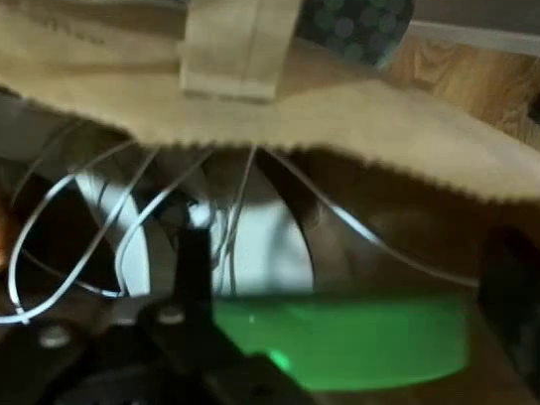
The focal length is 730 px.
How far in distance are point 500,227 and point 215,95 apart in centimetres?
7.1

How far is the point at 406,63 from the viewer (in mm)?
1047

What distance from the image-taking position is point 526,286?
0.148 m

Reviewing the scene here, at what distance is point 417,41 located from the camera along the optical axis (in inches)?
41.03

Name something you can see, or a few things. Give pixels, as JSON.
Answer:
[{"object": "lid", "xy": [365, 342]}]

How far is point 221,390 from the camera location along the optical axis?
9.5cm

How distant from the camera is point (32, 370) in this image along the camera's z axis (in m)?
0.103

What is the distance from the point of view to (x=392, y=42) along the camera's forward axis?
529 mm

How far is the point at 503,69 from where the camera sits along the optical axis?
3.534ft

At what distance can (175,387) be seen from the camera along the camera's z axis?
4.17 inches

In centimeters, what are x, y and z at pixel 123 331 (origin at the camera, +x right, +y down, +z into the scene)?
(-2.5, 2.2, 12.4)

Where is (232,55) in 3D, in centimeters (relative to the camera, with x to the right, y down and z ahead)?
(-0.7, -2.7, 13.4)
